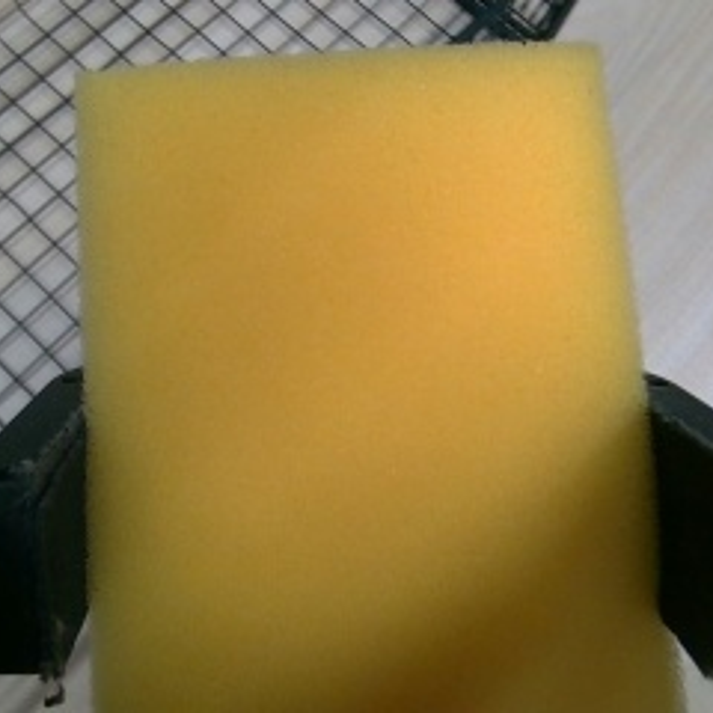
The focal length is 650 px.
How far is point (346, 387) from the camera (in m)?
0.077
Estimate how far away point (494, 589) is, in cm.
7.6
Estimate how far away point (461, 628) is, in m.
0.076
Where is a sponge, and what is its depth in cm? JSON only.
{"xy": [357, 369], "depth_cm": 7.7}
